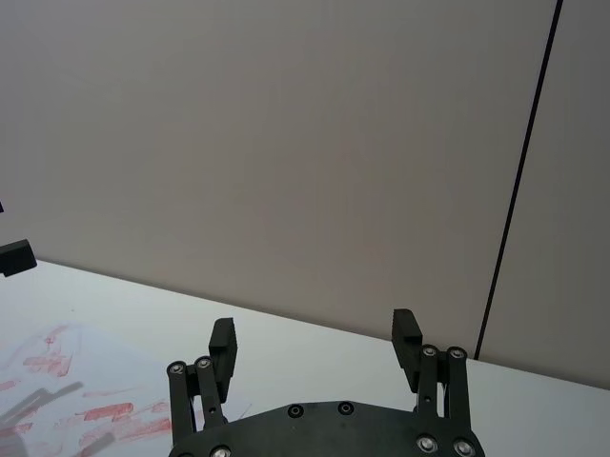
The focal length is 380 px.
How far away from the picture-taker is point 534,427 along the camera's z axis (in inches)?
14.29

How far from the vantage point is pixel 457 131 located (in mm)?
395

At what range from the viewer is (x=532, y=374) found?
426 mm

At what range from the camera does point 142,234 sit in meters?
0.553

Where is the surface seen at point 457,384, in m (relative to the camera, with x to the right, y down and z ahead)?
(0.052, 0.054, 0.129)

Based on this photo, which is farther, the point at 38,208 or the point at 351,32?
the point at 38,208

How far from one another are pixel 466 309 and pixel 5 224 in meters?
0.730

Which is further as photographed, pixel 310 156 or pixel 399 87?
pixel 310 156

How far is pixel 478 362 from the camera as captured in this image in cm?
43.6

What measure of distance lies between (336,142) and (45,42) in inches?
16.80

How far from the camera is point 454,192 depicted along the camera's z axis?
0.413m

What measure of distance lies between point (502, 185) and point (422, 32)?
179 mm

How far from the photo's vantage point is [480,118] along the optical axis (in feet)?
1.266

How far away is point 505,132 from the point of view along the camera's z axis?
383mm

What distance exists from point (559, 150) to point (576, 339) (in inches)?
8.48

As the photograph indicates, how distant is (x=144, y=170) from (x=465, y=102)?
1.366ft

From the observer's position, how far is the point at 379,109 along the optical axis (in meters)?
0.411

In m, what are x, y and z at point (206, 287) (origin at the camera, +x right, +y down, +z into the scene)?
(-0.147, 0.085, 0.546)

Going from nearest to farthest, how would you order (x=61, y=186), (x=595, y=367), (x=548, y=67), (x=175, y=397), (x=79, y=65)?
(x=175, y=397)
(x=548, y=67)
(x=595, y=367)
(x=79, y=65)
(x=61, y=186)

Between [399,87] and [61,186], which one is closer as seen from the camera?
[399,87]

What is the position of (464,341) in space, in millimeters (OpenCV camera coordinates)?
(193, 139, 457)

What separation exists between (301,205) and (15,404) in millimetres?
355

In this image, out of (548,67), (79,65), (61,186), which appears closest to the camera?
(548,67)
